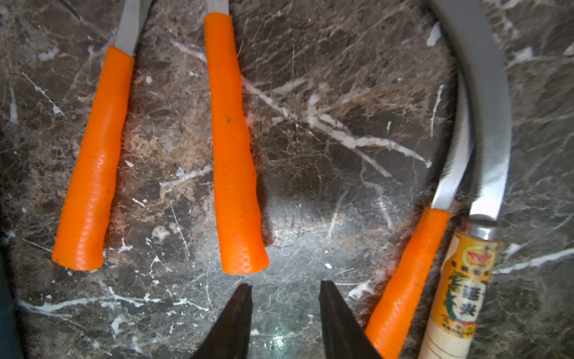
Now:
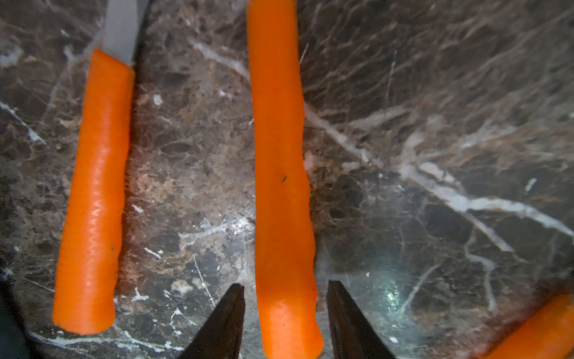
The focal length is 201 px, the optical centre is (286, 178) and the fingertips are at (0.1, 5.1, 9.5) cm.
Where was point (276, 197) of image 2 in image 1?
[224, 134]
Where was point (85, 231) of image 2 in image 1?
[90, 173]
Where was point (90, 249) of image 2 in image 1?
[92, 188]
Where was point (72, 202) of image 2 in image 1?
[83, 150]
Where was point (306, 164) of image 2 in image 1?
[248, 120]
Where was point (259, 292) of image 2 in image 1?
[217, 215]
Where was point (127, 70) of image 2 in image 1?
[130, 58]
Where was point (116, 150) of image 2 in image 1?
[119, 112]
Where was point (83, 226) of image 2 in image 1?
[90, 168]
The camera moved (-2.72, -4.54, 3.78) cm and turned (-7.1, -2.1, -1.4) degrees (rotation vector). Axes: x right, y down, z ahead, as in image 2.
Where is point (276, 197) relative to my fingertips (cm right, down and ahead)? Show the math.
In image 1: (224, 134)
Lens distortion: small
With the camera's turn undone = (224, 134) rotated by (7.1, 2.1, 1.4) degrees = (231, 106)
Parallax in y = 106 - 197 = -91 px
Pixels from centre = 106 - 178 = -72 px
Depth = (focal length · move down - pixels from centre · move ahead) / parallax = (201 · (-4.54) - (-72) · 3.78) / (-91) = (-912.54 - (-272.16)) / (-91) = -640.38 / (-91) = 7.0 cm
Right of the camera = (x - centre x) · depth / focal length = (276 - 286) · 7.0 / 201 = -0.3 cm
Down from the camera = (y - centre y) · depth / focal length = (197 - 178) · 7.0 / 201 = 0.7 cm
Offset = (right, down, depth) - fingertips = (-0.3, 0.7, 7.0) - (0.1, 5.1, 9.5) = (-0.4, -4.4, -2.5) cm
If I closed now, would that point be between the fingertips? no
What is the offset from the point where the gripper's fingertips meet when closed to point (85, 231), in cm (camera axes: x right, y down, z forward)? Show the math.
In image 1: (90, 173)
Lens distortion: small
With the camera's turn undone = (90, 173) rotated by (7.1, 2.1, 1.4) degrees = (102, 144)
Parallax in y = 144 - 231 = -87 px
Pixels from centre = 144 - 178 = -34 px
Depth = (focal length · move down - pixels from centre · move ahead) / parallax = (201 · (-4.54) - (-34) · 3.78) / (-87) = (-912.54 - (-128.52)) / (-87) = -784.02 / (-87) = 9.0 cm
Right of the camera ≈ -9.1 cm
Down from the camera ≈ 2.2 cm
Offset = (right, down, depth) - fingertips = (-9.1, 2.2, 9.0) - (0.1, 5.1, 9.5) = (-9.2, -2.9, -0.5) cm
If I closed now, would that point be between the fingertips? no
